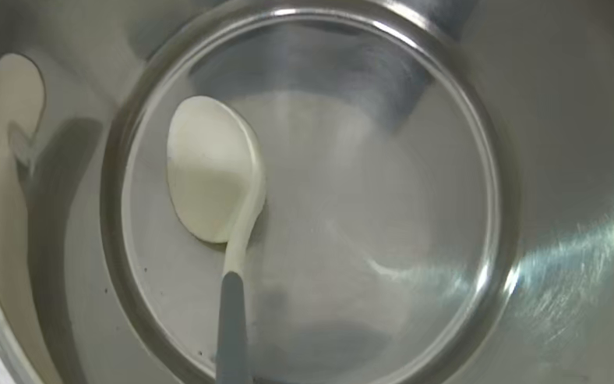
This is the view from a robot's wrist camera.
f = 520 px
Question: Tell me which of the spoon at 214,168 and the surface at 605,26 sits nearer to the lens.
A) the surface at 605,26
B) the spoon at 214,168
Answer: A

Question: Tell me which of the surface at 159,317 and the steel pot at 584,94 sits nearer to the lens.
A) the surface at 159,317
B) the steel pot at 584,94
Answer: B

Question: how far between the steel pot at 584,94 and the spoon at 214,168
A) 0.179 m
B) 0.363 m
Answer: A

